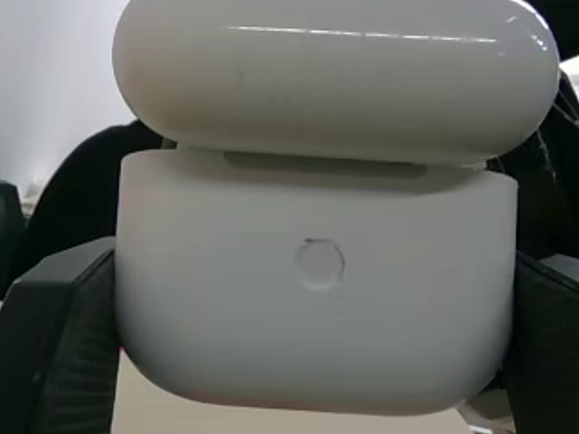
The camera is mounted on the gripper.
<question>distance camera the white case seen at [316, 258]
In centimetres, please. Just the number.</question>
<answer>8.7</answer>
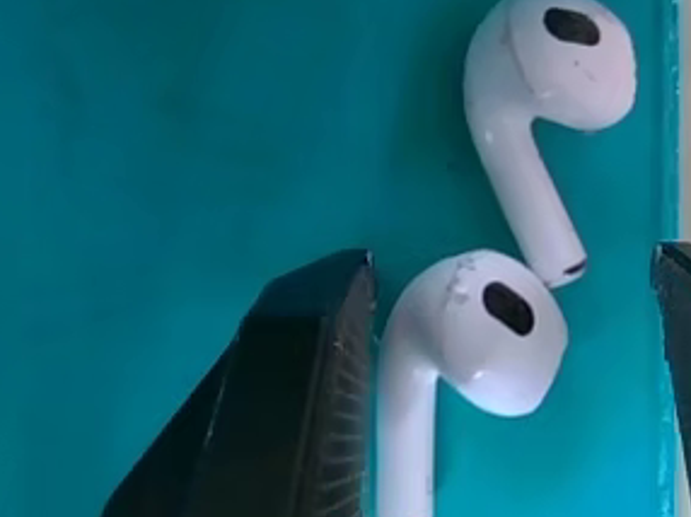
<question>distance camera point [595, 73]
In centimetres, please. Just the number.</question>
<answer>9.8</answer>
